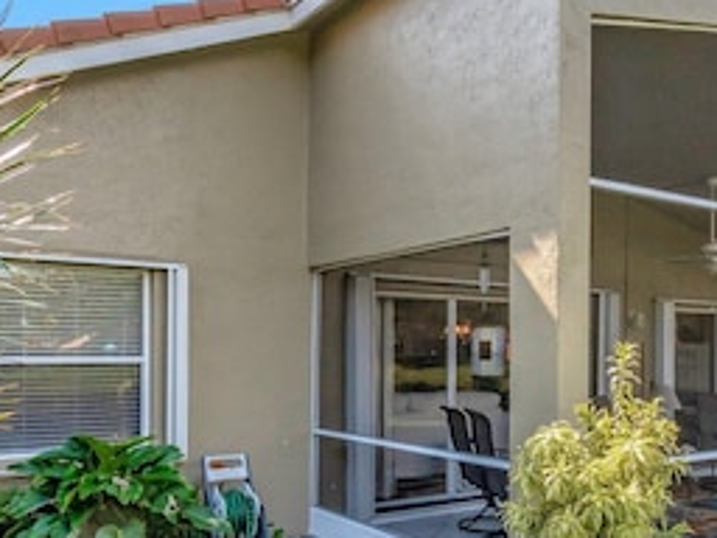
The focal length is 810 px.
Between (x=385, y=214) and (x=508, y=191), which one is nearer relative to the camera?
(x=508, y=191)

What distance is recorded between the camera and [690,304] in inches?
480

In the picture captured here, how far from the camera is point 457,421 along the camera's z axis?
25.8ft

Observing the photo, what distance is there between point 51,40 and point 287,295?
9.56 ft

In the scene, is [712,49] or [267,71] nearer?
[712,49]

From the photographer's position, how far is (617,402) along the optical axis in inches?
192

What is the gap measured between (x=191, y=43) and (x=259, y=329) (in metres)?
2.63

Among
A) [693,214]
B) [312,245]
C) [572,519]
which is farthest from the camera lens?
[693,214]

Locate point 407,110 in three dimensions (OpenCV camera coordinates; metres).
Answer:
(0.44, -1.29, 6.95)

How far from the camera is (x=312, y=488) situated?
8.20 m

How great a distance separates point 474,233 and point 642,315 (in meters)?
6.29

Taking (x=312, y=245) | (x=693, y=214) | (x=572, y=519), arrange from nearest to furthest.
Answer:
(x=572, y=519) < (x=312, y=245) < (x=693, y=214)

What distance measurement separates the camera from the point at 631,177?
373 inches

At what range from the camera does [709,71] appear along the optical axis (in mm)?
7077

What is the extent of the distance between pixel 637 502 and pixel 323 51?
550 centimetres

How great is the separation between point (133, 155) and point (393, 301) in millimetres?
3047

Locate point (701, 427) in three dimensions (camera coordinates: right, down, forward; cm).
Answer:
(459, 211, 1020)

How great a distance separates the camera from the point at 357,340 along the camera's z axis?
27.5 feet

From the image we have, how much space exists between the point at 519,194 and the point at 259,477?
13.2ft

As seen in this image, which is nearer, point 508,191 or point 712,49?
point 508,191

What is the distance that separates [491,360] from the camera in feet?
31.1

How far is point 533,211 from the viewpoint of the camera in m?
5.44

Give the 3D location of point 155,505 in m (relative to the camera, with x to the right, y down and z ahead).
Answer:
(-1.44, 1.72, 5.89)
